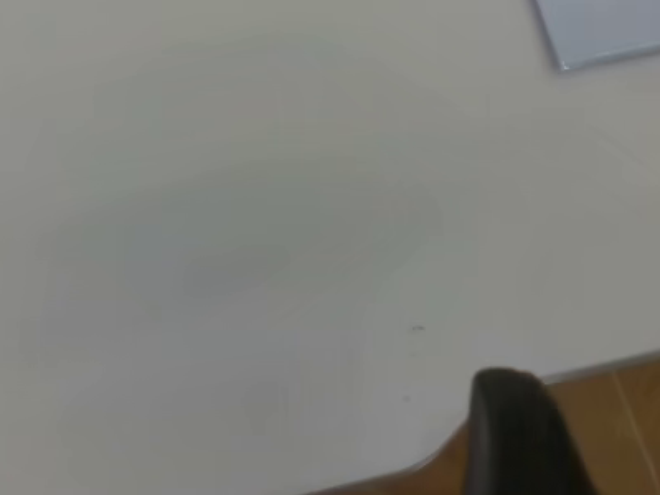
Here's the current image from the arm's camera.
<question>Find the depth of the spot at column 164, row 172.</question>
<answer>50.4 cm</answer>
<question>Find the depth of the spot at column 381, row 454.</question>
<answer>45.9 cm</answer>
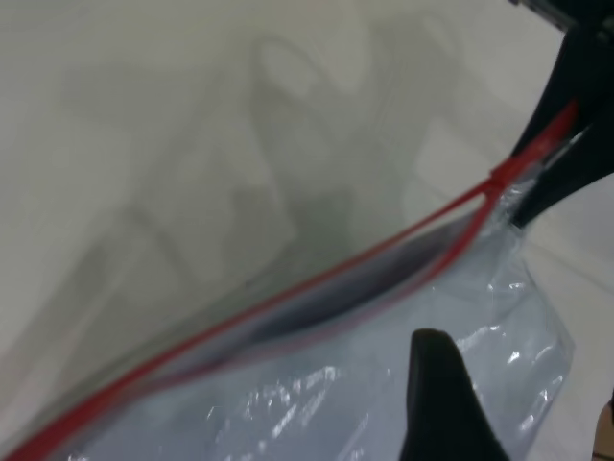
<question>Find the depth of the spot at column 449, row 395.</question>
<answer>9.7 cm</answer>
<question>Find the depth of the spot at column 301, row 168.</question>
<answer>34.8 cm</answer>
